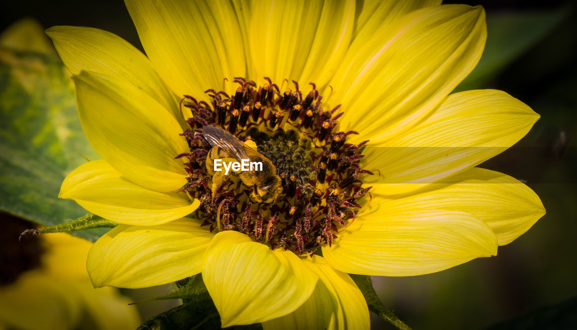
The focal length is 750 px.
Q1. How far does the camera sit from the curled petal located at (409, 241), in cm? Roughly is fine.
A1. 9 cm

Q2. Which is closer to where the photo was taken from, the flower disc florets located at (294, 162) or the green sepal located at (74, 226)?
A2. the green sepal

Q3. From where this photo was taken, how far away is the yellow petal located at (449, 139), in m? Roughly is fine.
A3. 0.10 m

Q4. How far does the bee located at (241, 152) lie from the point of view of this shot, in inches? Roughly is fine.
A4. 4 in

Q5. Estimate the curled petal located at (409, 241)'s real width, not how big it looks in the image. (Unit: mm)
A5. 8 mm

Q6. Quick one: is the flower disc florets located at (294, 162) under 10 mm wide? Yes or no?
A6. no

